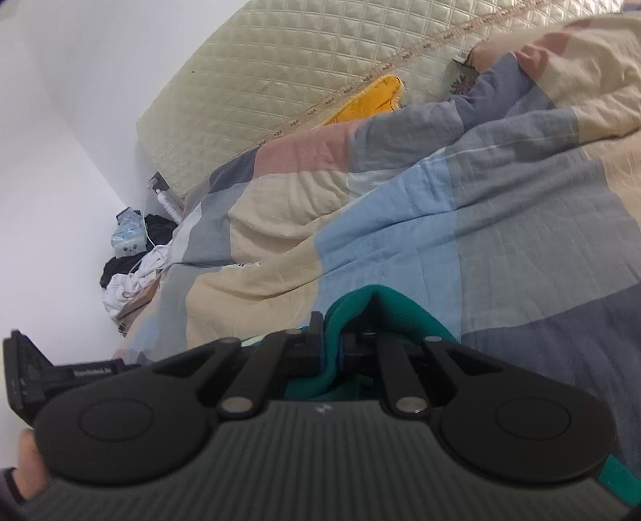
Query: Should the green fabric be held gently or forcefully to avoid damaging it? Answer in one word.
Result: Gently
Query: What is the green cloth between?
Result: The black gripper's jaws
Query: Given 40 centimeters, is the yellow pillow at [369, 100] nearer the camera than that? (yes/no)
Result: No.
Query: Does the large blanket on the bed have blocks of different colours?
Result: Yes, the blanket has blocks of several different colours.
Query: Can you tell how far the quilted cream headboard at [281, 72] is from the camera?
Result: 66.0 centimeters.
